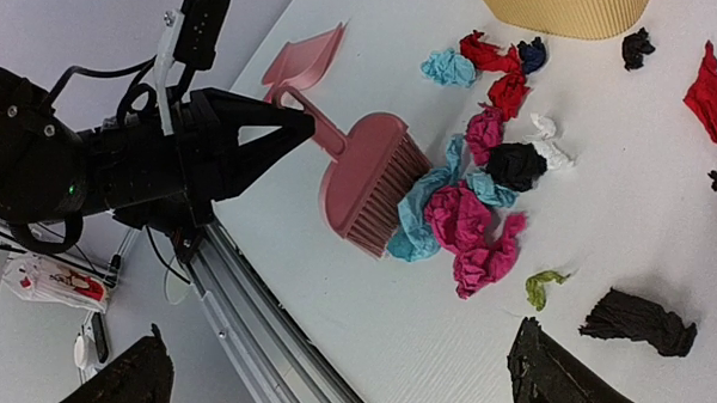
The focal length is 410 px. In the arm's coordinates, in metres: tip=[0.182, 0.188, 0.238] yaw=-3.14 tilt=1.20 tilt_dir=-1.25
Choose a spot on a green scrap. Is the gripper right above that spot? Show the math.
Green scrap: at (534, 285)
Where the gripper would land: (549, 372)
Offset right in the image ≈ 0.001 m
Offset up in the image ≈ 0.070 m
Image right, in the arm's axes = (cos(yaw), sin(yaw)) = (cos(-3.14), sin(-3.14)) = (-1.000, -0.002)
Image up, in the arm's axes = (-sin(yaw), cos(yaw)) = (0.002, -1.000)
Move = offset right · image right + offset up · image up = 0.001 · (-1.000, -0.002) + 0.070 · (0.002, -1.000) = (-0.001, -0.070) m
Goal = tip + move = (0.182, 0.188) + (-0.001, -0.070) = (0.181, 0.118) m
Length of the move = √((-0.001)² + (-0.070)²) = 0.070 m
Lined up (within 0.02 m)? 0.070 ≥ 0.02, so no
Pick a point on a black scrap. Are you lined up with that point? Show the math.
Black scrap: at (627, 316)
Where the gripper would land: (549, 372)
Offset right in the image ≈ 0.067 m
Offset up in the image ≈ 0.023 m
Image right, in the arm's axes = (cos(yaw), sin(yaw)) = (cos(-3.14), sin(-3.14)) = (-1.000, -0.002)
Image up, in the arm's axes = (-sin(yaw), cos(yaw)) = (0.002, -1.000)
Move = offset right · image right + offset up · image up = 0.067 · (-1.000, -0.002) + 0.023 · (0.002, -1.000) = (-0.067, -0.023) m
Goal = tip + move = (0.182, 0.188) + (-0.067, -0.023) = (0.115, 0.165) m
Length of the move = √((-0.067)² + (-0.023)²) = 0.071 m
Lined up (within 0.02 m)? 0.071 ≥ 0.02, so no
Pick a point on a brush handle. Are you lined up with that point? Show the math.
Brush handle: at (328, 136)
Where the gripper would land: (549, 372)
Offset right in the image ≈ -0.098 m
Offset up in the image ≈ 0.187 m
Image right, in the arm's axes = (cos(yaw), sin(yaw)) = (cos(-3.14), sin(-3.14)) = (-1.000, -0.002)
Image up, in the arm's axes = (-sin(yaw), cos(yaw)) = (0.002, -1.000)
Move = offset right · image right + offset up · image up = -0.098 · (-1.000, -0.002) + 0.187 · (0.002, -1.000) = (0.098, -0.187) m
Goal = tip + move = (0.182, 0.188) + (0.098, -0.187) = (0.280, 0.001) m
Length of the move = √(0.098² + (-0.187)²) = 0.211 m
Lined up (within 0.02 m)? 0.211 ≥ 0.02, so no
